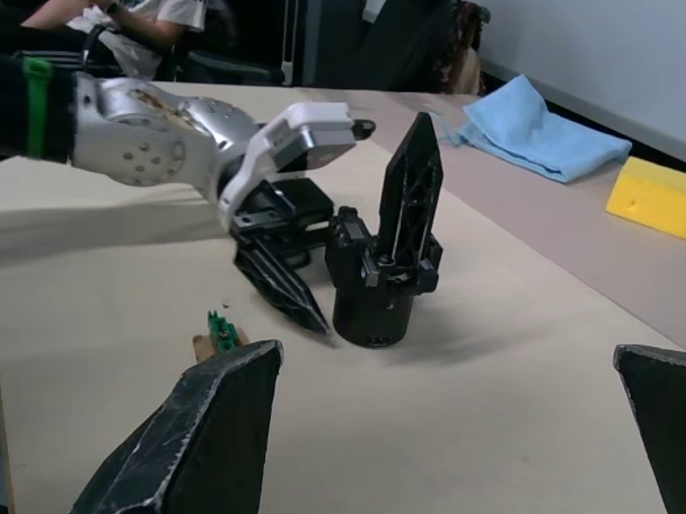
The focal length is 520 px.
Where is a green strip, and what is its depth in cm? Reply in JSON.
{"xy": [37, 69], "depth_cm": 28.4}
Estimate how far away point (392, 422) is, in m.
0.257
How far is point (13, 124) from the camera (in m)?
0.283
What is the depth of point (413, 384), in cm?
28.4
